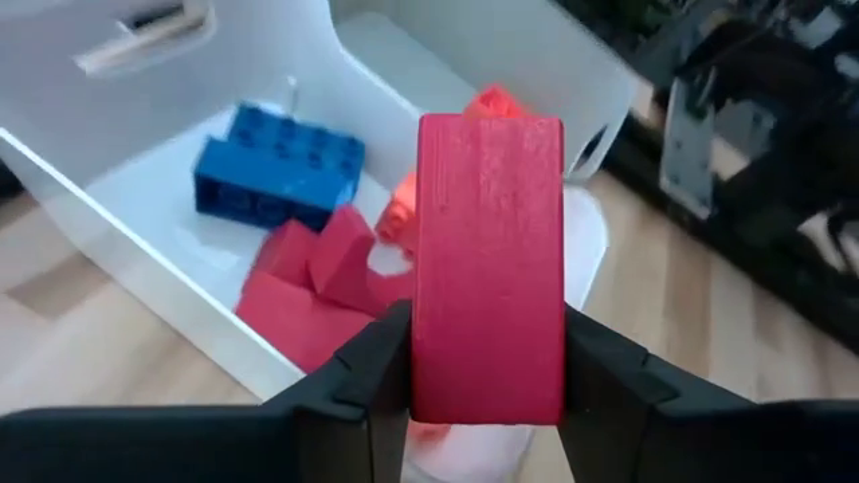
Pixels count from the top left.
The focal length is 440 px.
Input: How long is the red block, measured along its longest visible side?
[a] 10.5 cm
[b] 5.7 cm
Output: [b]
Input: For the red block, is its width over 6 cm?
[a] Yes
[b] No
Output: [b]
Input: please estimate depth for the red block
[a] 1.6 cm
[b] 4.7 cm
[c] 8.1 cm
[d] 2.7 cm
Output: [c]
